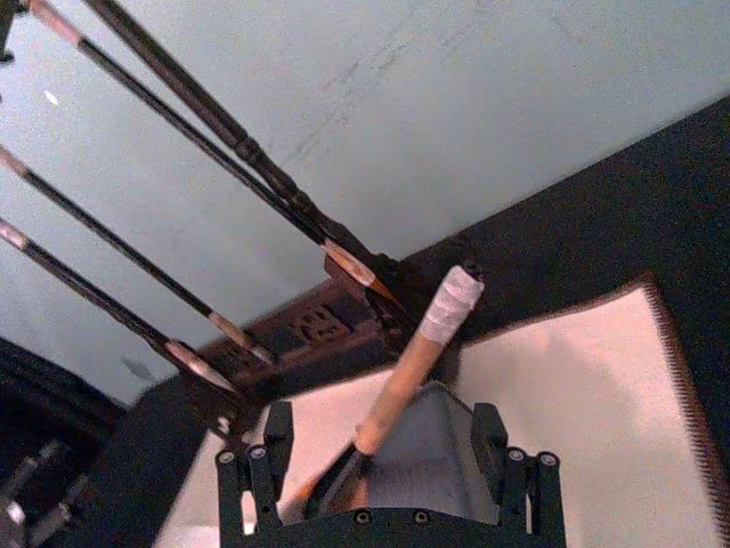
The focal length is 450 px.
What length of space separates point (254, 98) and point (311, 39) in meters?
0.08

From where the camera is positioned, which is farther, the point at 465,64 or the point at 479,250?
the point at 479,250

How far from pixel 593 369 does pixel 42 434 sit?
1078mm

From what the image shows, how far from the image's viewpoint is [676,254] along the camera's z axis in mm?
254

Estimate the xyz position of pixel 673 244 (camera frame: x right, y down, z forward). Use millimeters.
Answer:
(182, -17, 260)

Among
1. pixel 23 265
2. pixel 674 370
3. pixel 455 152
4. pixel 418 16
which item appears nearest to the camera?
pixel 674 370

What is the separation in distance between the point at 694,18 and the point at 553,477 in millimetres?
318

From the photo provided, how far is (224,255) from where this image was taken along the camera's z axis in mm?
568

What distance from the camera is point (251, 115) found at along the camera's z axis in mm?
415

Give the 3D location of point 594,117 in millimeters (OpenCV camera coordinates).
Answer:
(180, -122, 345)

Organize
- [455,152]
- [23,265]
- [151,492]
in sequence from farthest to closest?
[23,265] → [151,492] → [455,152]

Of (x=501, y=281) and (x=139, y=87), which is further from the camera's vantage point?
(x=501, y=281)

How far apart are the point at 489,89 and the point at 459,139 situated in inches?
1.92

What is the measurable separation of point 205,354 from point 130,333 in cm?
44.6

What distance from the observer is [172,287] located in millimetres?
335

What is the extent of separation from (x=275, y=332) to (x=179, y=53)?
256 millimetres

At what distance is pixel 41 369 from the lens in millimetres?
934

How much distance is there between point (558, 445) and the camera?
0.23m

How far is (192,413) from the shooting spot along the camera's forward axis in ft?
2.11

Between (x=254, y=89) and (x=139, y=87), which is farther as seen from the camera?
(x=254, y=89)

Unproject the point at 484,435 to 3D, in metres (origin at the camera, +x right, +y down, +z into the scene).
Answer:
(0.040, 0.053, 0.148)

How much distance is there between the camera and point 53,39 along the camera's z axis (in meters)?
0.41

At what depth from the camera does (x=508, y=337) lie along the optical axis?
303 mm
